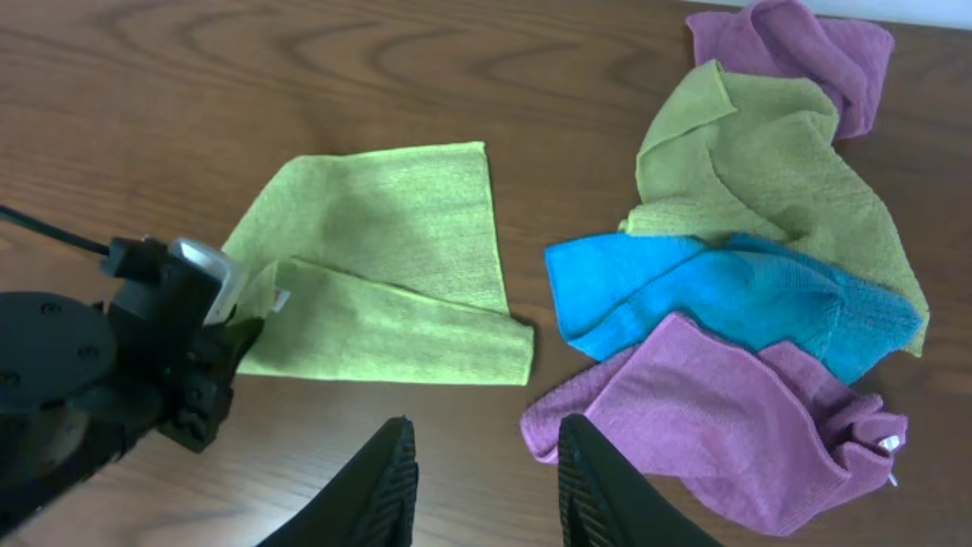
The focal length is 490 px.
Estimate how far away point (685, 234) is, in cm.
40.7
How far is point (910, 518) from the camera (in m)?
0.38
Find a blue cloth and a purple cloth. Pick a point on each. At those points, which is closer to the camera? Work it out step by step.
Blue cloth: pixel (764, 295), depth ≈ 37.5 cm
Purple cloth: pixel (767, 40), depth ≈ 44.3 cm
Compare the depths: 37.5 < 44.3
Closer to the camera: blue cloth
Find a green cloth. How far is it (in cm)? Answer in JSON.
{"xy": [744, 172], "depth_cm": 39.7}
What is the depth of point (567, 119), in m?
0.47
